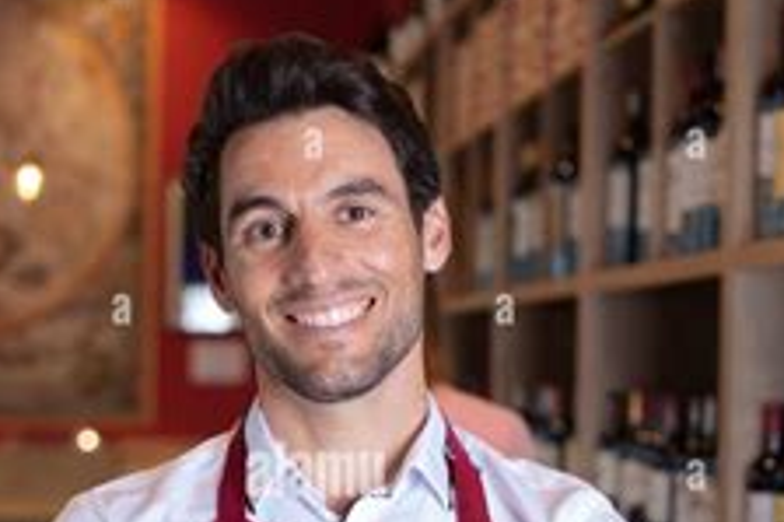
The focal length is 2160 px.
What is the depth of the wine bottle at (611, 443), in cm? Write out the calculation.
Edges: (625, 390), (603, 492)
Physical span ≈ 12.9 cm
Span in pixels = √((625 - 603)² + (492 - 390)²) = 104 px
Depth = focal length · physical span / span in pixels = 2160 · 12.9 / 104 = 267.9 cm
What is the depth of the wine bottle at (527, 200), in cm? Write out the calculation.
Edges: (528, 139), (527, 279)
Physical span ≈ 20.6 cm
Span in pixels = √((528 - 527)² + (279 - 139)²) = 140 px
Depth = focal length · physical span / span in pixels = 2160 · 20.6 / 140 = 317.8 cm
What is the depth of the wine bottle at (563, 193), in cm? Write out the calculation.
Edges: (564, 132), (563, 276)
Physical span ≈ 19.6 cm
Span in pixels = √((564 - 563)² + (276 - 132)²) = 144 px
Depth = focal length · physical span / span in pixels = 2160 · 19.6 / 144 = 294.0 cm
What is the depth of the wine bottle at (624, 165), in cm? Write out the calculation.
Edges: (627, 89), (622, 264)
Physical span ≈ 21.5 cm
Span in pixels = √((627 - 622)² + (264 - 89)²) = 175 px
Depth = focal length · physical span / span in pixels = 2160 · 21.5 / 175 = 265.4 cm
